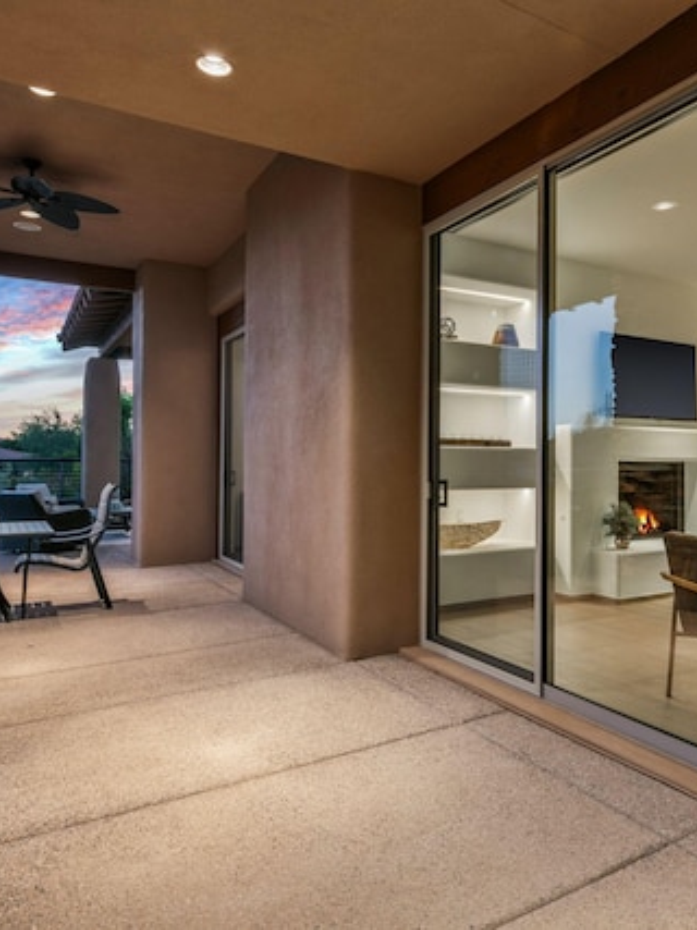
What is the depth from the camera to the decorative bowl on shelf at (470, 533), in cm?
419.5
